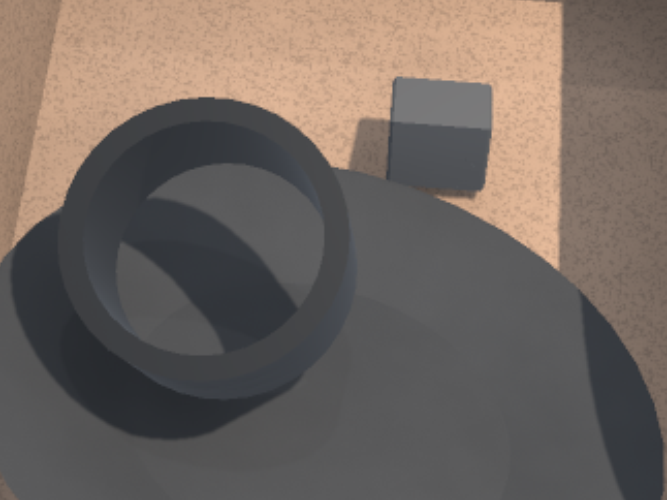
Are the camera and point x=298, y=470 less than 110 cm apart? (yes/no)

Yes

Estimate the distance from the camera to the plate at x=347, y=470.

Its depth is about 48.1 cm.

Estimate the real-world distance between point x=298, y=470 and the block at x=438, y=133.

Roughly 15.9 cm in a straight line.

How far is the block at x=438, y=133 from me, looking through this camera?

56.5 cm, roughly.

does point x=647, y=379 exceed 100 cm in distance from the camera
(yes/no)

No

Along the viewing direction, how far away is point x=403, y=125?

Maybe 56.3 cm.

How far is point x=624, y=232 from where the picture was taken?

Roughly 58.5 cm.

